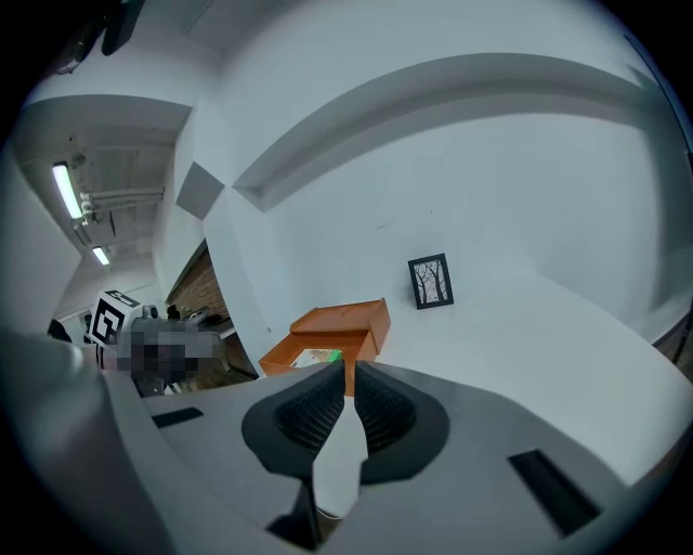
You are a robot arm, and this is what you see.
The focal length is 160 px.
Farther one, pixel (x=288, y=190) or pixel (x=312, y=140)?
pixel (x=288, y=190)
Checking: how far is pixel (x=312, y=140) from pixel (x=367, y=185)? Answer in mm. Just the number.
355
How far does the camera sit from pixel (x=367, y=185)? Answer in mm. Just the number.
602
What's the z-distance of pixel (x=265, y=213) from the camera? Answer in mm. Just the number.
855
